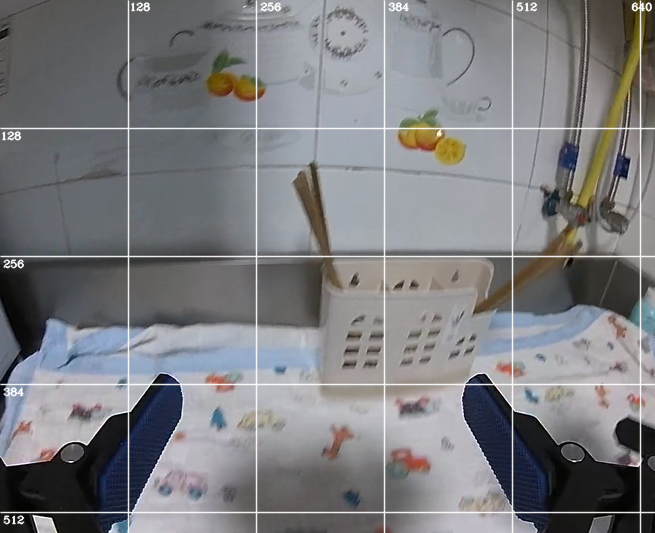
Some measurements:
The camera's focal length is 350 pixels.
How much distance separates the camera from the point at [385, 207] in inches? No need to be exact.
17 in

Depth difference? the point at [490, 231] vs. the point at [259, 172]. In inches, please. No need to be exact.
4 in

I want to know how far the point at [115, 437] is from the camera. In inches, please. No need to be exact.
3 in

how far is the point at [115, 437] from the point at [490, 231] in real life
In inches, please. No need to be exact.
21 in

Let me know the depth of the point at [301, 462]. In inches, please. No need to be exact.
12 in

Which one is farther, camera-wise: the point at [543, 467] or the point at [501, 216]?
the point at [501, 216]

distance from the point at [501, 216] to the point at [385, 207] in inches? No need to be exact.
8 in

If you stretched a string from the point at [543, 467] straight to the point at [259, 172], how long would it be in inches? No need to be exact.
15 in

